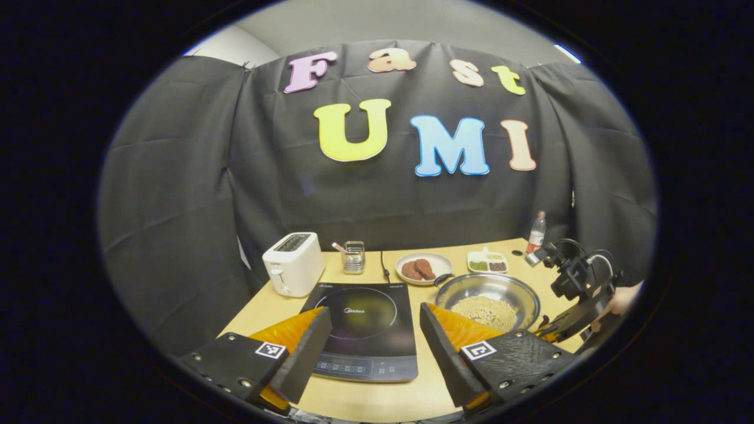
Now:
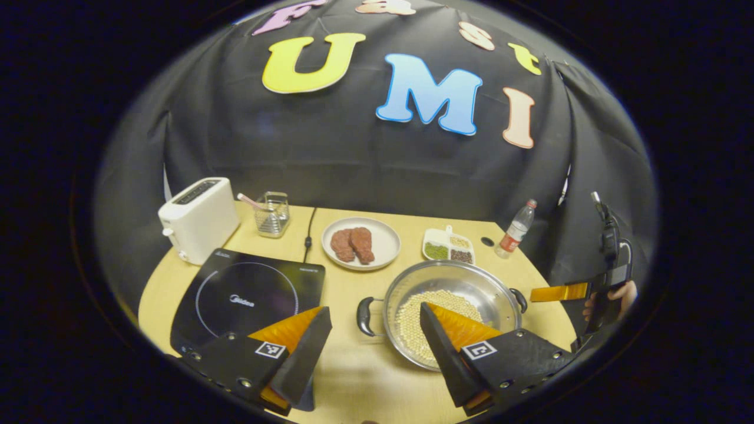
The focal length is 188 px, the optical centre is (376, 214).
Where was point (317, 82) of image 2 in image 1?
[368, 151]
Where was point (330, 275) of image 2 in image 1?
[409, 289]
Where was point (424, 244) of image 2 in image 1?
[468, 262]
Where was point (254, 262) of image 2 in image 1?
[355, 287]
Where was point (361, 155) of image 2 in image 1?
[411, 205]
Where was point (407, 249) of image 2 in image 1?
[456, 268]
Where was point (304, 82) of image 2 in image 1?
[358, 151]
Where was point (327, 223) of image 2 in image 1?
[395, 260]
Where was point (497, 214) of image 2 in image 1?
[521, 230]
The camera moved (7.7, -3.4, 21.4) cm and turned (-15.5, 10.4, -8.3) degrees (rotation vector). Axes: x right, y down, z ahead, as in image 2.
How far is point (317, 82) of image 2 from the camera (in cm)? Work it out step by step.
Same point in image 1: (368, 151)
Lens distortion: too large to triangulate
Depth ≈ 43.8 cm
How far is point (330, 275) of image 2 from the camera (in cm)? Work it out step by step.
Same point in image 1: (409, 289)
Lens distortion: too large to triangulate
Depth ≈ 41.0 cm
